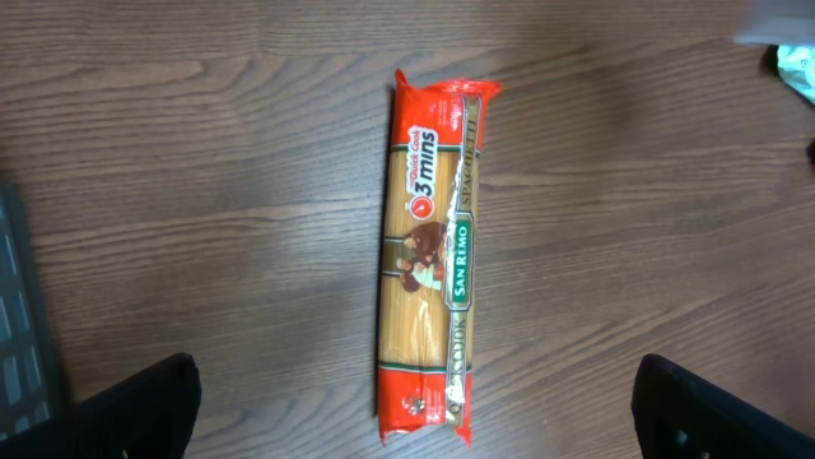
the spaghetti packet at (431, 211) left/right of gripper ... right
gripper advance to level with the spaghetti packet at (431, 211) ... 23.9 centimetres
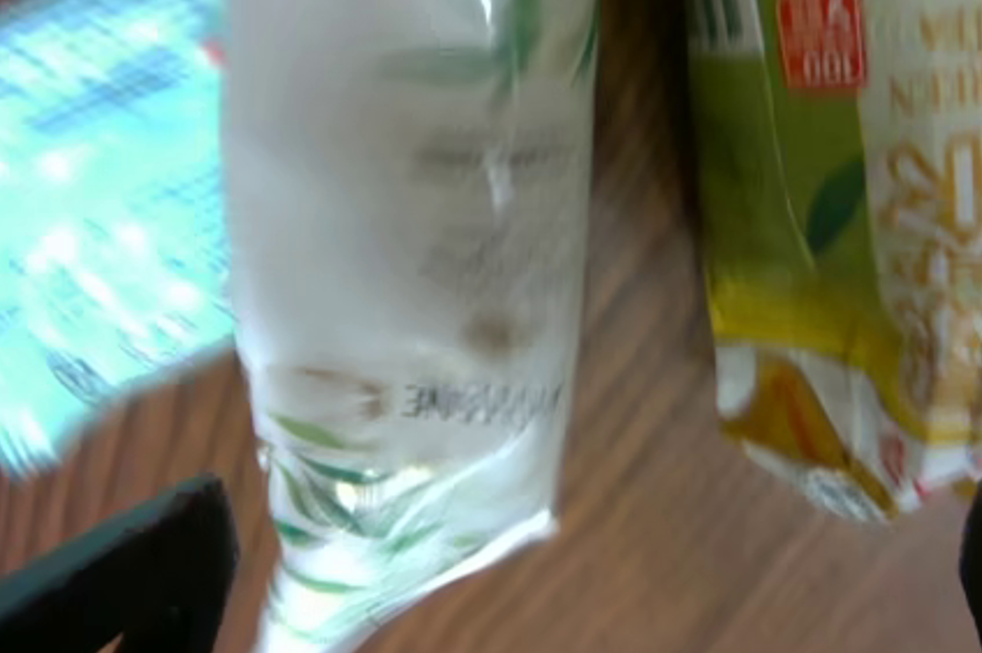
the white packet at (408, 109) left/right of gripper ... left
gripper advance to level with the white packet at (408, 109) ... 3.3 centimetres
